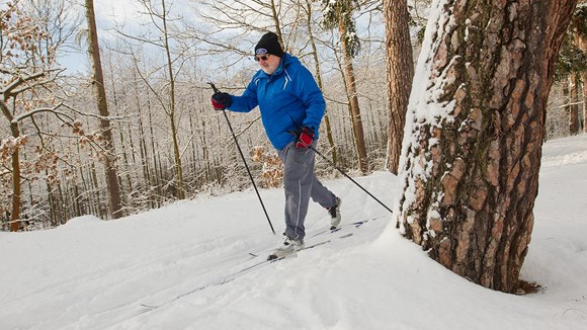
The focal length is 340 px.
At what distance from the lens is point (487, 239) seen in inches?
70.4

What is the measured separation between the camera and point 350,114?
1320 centimetres

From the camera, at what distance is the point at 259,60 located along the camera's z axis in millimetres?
3018

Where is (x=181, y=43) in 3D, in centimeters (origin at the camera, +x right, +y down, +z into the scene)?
(-365, -398, 1089)

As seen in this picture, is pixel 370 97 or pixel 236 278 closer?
pixel 236 278

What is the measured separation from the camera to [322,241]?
3.19m

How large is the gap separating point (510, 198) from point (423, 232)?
0.47 m

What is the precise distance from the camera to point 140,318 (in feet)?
5.86

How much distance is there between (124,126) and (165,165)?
55.2 ft

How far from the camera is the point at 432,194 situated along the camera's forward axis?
185 cm

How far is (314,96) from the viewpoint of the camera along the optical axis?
2.98 m

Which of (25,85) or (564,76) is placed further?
(564,76)

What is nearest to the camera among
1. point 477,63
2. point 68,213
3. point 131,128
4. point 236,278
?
point 477,63

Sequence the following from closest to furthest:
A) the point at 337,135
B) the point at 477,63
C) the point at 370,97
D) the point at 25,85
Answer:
1. the point at 477,63
2. the point at 25,85
3. the point at 370,97
4. the point at 337,135

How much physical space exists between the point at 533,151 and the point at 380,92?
1469 cm

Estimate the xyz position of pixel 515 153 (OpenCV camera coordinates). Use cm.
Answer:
(112, -6, 169)

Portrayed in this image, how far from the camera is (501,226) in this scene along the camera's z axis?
5.84 feet

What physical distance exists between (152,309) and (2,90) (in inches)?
322

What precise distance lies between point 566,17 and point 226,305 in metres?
2.23

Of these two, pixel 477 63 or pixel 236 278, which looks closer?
pixel 477 63

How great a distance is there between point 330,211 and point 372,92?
41.9 ft

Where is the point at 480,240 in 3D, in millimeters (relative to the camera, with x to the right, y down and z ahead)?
(990, 399, 1781)

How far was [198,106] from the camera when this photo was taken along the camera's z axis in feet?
93.9
